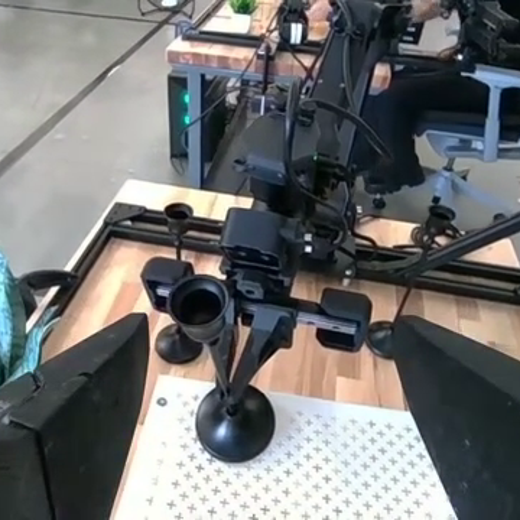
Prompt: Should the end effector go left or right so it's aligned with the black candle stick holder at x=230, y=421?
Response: left

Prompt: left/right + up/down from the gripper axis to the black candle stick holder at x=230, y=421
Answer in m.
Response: left by 0.01; down by 0.20

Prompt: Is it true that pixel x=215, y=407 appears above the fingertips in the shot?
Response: no

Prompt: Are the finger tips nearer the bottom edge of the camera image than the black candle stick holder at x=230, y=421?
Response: no

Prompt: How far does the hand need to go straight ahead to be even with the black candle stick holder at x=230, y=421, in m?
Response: 0.23

